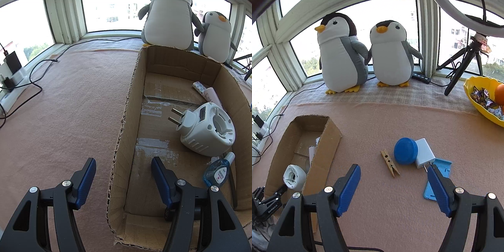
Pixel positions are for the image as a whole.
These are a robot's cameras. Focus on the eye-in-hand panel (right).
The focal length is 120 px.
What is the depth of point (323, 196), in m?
0.062
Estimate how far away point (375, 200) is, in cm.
19.0
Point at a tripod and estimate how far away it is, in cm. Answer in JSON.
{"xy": [465, 60], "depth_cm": 23.4}
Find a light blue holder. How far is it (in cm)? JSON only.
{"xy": [445, 168], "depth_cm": 20.5}
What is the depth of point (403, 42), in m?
0.250
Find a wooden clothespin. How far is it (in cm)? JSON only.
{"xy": [390, 163], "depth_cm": 21.5}
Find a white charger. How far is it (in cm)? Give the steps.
Pixel: (424, 153)
Opposite edges: (415, 140), (427, 164)
Apparent size = sqrt((427 - 415)**2 + (164 - 140)**2) = 27 px
Actual size ~ 4.9 cm
Distance from the camera = focal length * actual size / apparent size = 120 * 4.9 / 27 = 21.8 cm
